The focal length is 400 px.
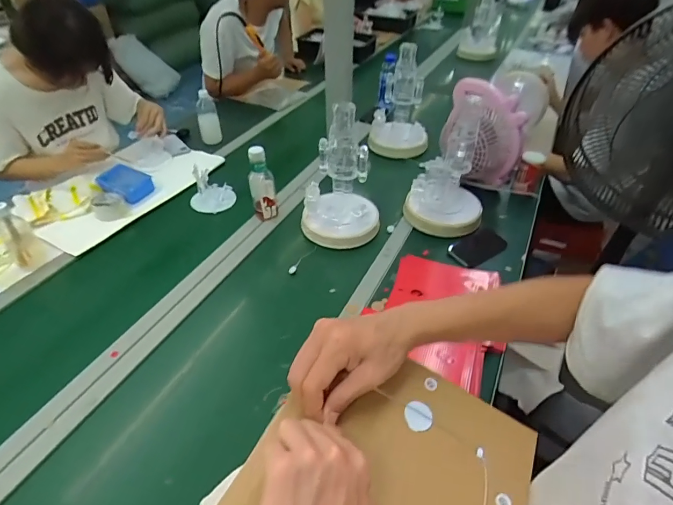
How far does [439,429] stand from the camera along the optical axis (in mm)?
372

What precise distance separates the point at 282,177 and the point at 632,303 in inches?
59.97

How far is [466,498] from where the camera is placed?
0.337 m

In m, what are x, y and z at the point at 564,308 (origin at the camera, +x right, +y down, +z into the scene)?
(0.220, 0.054, 0.387)

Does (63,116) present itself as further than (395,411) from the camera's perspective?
Yes

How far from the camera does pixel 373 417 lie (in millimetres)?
368

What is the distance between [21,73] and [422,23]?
7.093 ft

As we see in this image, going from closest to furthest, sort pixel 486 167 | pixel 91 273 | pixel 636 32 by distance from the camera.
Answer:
pixel 636 32, pixel 91 273, pixel 486 167

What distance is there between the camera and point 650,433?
22.4cm

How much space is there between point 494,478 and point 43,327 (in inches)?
41.92

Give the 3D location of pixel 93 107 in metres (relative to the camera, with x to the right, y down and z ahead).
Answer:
(-0.856, -0.512, 1.412)

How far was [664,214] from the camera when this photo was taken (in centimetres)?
73.1

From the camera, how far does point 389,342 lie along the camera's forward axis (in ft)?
1.161

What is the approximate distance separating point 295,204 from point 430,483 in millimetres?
938

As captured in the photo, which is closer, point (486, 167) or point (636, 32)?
point (636, 32)

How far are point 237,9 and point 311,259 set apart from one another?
1.544 metres

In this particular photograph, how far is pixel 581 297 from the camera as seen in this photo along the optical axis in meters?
0.385

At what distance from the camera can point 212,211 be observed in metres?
1.200

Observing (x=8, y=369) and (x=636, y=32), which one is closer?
(x=636, y=32)

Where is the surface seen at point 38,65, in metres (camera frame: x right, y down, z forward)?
(-0.829, -0.519, 1.114)

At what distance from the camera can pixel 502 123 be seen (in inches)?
40.83

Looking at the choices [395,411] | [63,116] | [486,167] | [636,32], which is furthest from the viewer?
[63,116]

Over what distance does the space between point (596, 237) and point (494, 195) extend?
0.720 m
